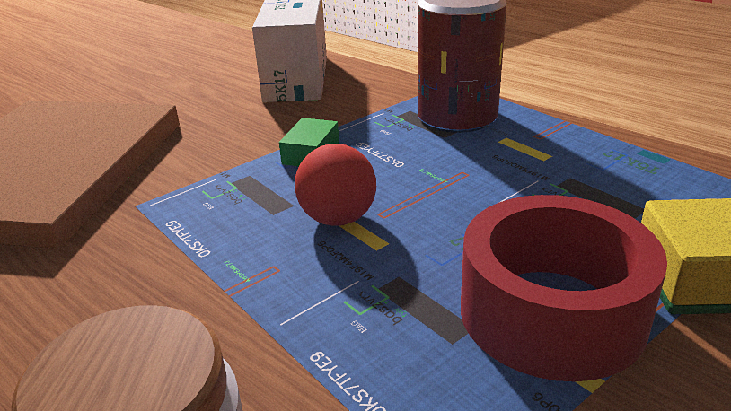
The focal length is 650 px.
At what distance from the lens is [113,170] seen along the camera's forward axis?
50.7 centimetres

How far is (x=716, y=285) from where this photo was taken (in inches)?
14.03

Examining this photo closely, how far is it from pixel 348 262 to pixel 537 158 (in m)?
0.201

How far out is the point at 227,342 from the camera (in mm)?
364

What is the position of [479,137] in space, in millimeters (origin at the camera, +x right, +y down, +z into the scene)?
(99, -59, 566)

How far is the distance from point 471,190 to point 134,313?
12.42 inches

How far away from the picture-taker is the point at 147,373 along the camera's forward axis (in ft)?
0.659

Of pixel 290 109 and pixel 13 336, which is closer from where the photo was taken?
pixel 13 336

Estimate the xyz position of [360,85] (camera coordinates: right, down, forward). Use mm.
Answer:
(-5, -126, 681)

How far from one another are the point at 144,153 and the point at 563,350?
15.25 inches

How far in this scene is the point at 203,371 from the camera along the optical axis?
0.201 meters

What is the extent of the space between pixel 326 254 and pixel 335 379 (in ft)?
0.362

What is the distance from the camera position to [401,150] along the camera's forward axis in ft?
1.813

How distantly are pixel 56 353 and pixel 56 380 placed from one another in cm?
1.3

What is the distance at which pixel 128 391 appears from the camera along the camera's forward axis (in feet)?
0.640

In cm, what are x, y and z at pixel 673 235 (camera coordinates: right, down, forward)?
(17.2, 1.7, 36.5)

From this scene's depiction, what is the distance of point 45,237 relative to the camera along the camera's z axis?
1.456ft

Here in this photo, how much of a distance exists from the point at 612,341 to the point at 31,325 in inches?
12.84

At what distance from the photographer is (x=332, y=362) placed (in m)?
0.348
